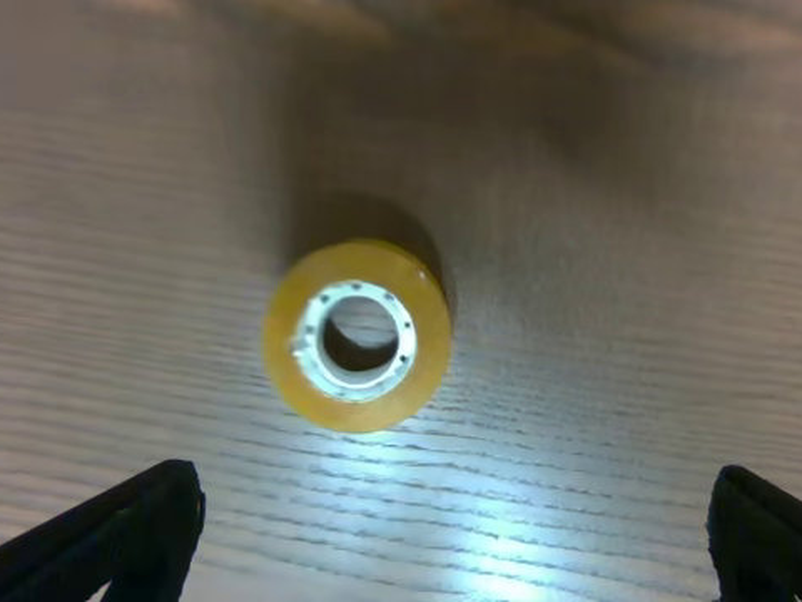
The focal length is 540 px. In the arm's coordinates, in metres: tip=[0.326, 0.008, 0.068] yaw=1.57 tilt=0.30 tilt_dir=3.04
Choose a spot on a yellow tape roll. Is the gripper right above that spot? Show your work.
Yellow tape roll: at (356, 402)
Where the gripper would land: (440, 384)
Offset right in the image ≈ -0.024 m
Offset up in the image ≈ -0.005 m
Image right, in the arm's axes = (cos(yaw), sin(yaw)) = (cos(1.57), sin(1.57)) = (0.001, 1.000)
Image up, in the arm's axes = (-sin(yaw), cos(yaw)) = (-1.000, 0.001)
Move = offset right × image right + offset up × image up = -0.024 × (0.001, 1.000) + (-0.005) × (-1.000, 0.001) = (0.005, -0.024) m
Goal = tip + move = (0.326, 0.008) + (0.005, -0.024) = (0.331, -0.016) m
Distance to move = √(0.005² + (-0.024)²) = 0.025 m
Lined up (within 0.02 m)? 0.025 ≥ 0.02, so no
